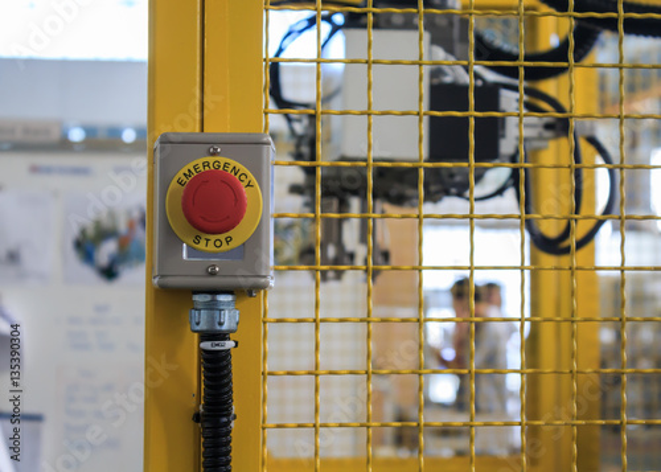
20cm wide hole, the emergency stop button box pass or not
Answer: Yep.
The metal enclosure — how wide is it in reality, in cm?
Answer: Approximately 8cm.
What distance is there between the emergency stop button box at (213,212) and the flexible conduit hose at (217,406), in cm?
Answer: Approximately 14cm.
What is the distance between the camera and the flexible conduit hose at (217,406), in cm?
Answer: Approximately 68cm.
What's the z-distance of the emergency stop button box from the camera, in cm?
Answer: Approximately 69cm.
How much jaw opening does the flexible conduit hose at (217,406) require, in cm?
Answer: Approximately 2cm.
